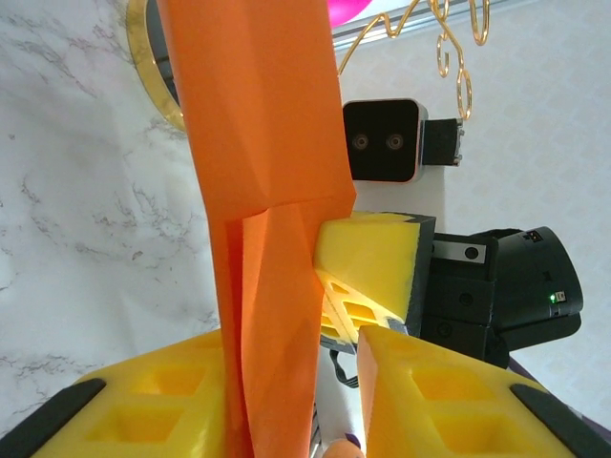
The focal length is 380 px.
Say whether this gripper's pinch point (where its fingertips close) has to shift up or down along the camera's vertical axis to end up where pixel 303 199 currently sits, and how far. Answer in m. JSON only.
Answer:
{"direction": "up", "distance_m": 0.037}

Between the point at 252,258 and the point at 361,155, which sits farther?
the point at 361,155

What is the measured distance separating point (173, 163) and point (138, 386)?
0.364 meters

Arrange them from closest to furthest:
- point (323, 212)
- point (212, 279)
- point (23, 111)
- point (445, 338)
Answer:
point (323, 212) → point (445, 338) → point (23, 111) → point (212, 279)

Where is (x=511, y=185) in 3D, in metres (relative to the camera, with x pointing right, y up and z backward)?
(0.375, 0.076, -0.672)

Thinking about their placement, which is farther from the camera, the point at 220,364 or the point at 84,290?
the point at 84,290

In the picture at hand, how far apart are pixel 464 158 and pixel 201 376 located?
71.9 centimetres

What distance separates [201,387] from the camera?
0.205ft

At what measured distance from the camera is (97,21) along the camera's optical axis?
317 mm

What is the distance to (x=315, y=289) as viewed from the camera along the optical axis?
0.364ft

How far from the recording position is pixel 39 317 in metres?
0.229

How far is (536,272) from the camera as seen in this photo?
0.210m

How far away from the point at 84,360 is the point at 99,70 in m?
0.232

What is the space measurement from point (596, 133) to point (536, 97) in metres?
0.115

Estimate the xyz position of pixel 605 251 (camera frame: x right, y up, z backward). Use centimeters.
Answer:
(51.6, -4.1, -63.2)

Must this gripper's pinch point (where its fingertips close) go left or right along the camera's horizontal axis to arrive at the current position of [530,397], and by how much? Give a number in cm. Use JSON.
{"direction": "right", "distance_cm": 3.5}

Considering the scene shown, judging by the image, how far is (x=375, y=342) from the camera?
79 mm

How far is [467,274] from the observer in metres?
0.175

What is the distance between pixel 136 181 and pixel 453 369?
0.328 metres

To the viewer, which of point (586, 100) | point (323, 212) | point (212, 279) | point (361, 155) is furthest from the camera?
point (586, 100)

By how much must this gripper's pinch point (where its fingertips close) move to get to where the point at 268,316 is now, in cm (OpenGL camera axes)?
(-0.8, 1.1, 1.6)

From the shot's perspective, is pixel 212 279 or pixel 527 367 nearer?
pixel 212 279

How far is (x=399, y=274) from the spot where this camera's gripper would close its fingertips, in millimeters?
41

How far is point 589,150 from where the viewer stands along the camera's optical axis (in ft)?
2.098

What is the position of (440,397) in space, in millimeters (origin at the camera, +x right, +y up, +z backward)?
(26, -32, -71)

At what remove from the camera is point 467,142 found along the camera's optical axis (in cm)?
69.2

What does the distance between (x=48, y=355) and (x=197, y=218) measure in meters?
0.221
